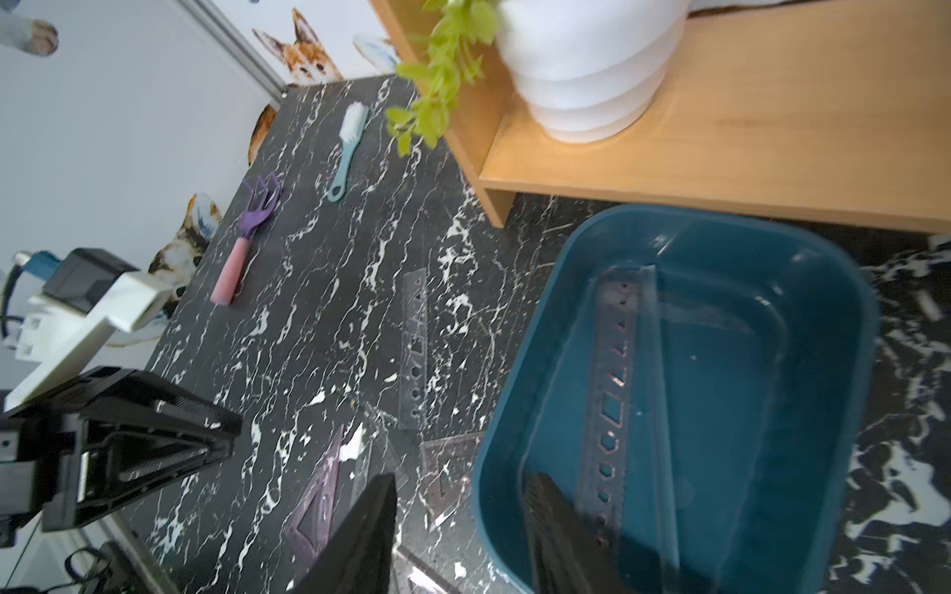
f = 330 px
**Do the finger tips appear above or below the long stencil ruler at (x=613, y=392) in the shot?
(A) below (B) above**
A

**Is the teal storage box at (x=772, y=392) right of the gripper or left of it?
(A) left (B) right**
B

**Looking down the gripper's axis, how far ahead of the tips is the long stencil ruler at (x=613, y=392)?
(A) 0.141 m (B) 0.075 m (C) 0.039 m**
A

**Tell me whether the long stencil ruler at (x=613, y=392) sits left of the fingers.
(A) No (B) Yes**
A

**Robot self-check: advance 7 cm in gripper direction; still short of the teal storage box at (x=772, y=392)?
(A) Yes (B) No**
A

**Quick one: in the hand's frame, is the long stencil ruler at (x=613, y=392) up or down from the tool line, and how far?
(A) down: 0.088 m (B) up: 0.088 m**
A

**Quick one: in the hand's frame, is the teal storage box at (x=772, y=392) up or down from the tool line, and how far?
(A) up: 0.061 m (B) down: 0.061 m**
B

